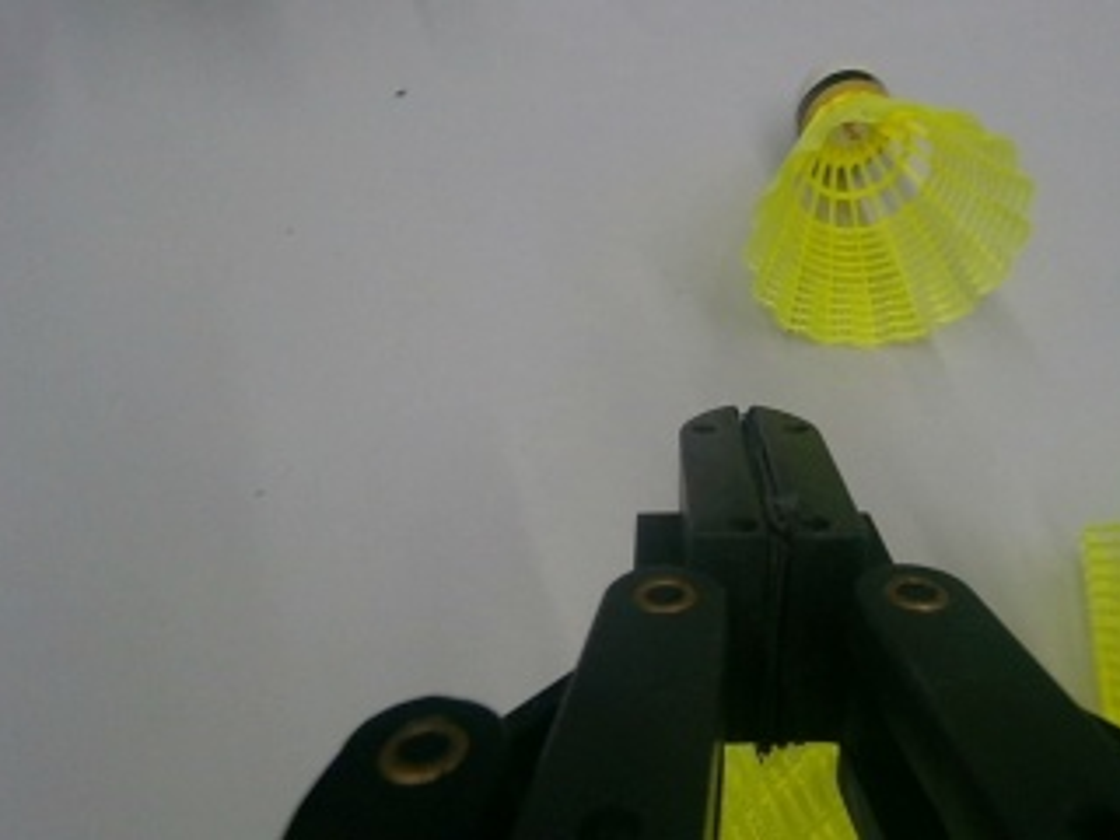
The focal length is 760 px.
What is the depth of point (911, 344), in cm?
20.3
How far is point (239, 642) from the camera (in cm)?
15.8
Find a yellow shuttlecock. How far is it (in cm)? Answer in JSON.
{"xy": [894, 211], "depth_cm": 21.0}
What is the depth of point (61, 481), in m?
0.17
